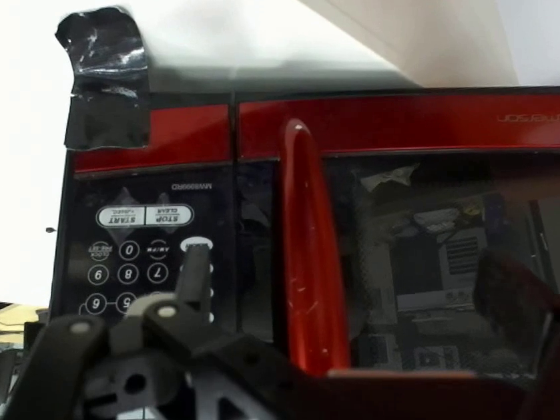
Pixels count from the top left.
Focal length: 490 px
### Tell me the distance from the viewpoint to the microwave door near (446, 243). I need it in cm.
27.8

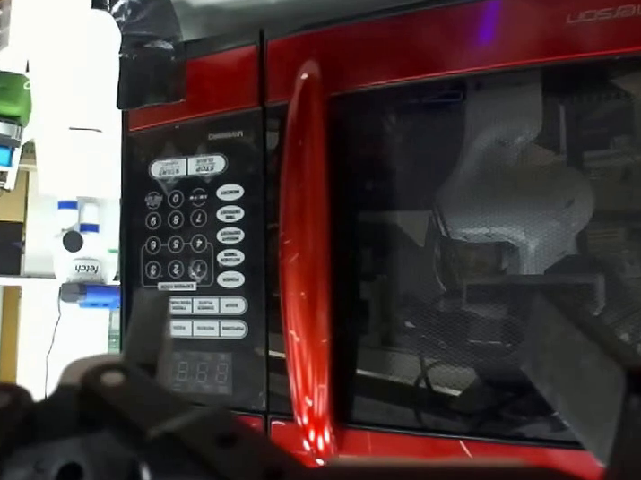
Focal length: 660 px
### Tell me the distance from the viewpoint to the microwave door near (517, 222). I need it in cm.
34.9

